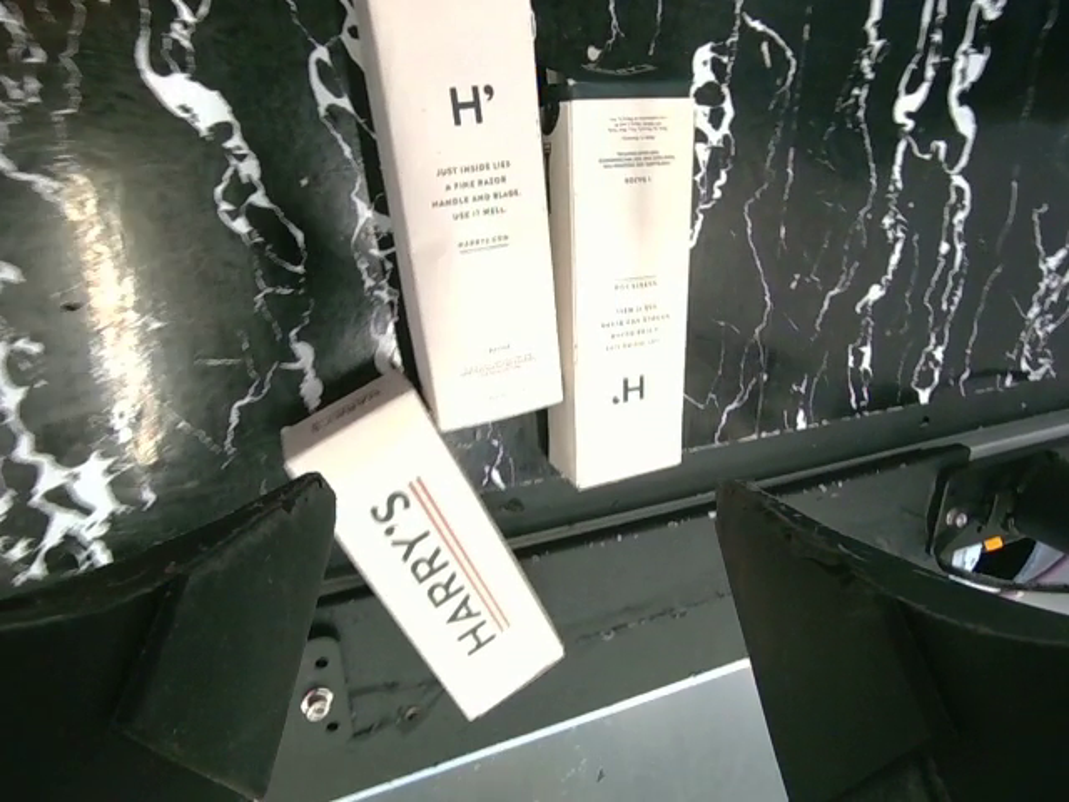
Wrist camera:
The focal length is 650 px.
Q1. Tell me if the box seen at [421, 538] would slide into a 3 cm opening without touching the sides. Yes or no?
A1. no

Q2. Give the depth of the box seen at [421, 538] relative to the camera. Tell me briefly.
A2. In camera coordinates, the box seen at [421, 538] has a depth of 27.8 cm.

